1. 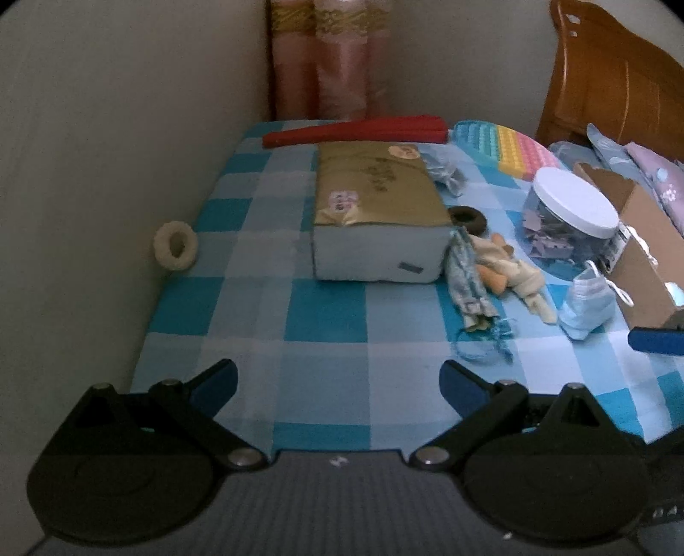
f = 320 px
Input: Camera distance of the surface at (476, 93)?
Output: roughly 96.5 cm
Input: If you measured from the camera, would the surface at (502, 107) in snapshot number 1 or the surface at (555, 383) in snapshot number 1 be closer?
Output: the surface at (555, 383) in snapshot number 1
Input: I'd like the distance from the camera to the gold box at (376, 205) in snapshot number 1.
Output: roughly 20.8 cm
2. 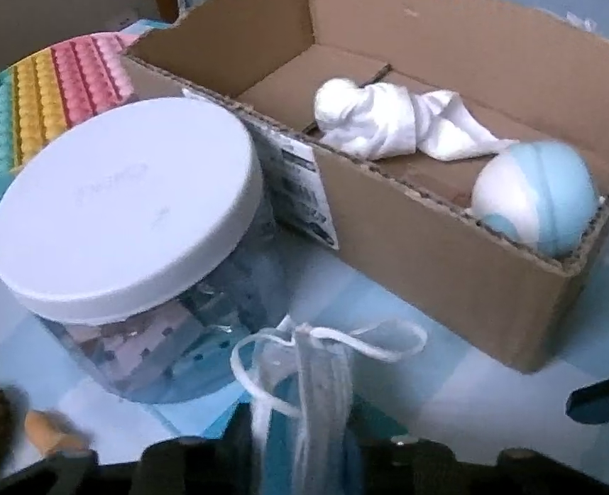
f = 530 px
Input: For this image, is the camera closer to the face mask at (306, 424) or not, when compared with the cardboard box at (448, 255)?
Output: yes
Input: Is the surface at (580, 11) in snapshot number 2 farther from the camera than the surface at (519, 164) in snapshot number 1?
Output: yes
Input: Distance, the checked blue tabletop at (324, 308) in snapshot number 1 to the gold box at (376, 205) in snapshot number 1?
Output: roughly 8.1 cm
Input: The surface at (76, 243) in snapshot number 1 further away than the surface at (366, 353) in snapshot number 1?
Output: no
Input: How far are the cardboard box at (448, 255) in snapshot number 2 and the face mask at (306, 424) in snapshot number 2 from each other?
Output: roughly 7.1 cm
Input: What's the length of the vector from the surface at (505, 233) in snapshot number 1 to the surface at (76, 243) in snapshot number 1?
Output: roughly 35.8 cm
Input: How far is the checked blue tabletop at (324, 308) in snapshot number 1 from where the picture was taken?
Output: roughly 22.8 cm
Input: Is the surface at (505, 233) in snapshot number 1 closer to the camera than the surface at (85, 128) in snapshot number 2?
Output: no
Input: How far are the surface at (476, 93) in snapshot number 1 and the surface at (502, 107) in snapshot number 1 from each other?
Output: roughly 12.8 cm
